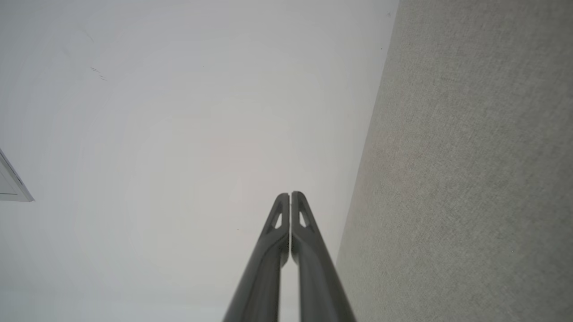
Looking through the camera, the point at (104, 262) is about 76.1 cm away.
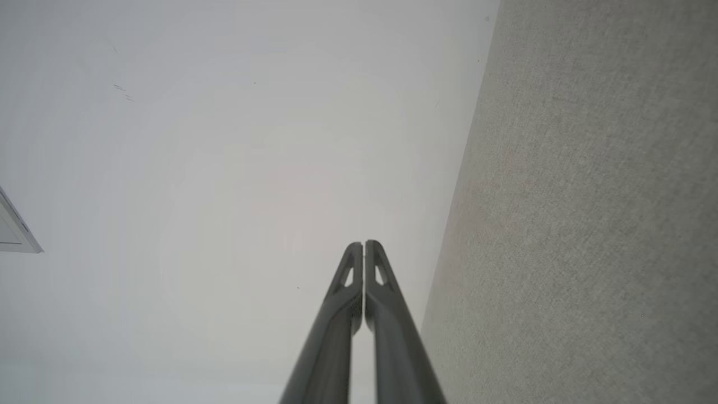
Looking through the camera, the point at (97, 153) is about 54.3 cm away.
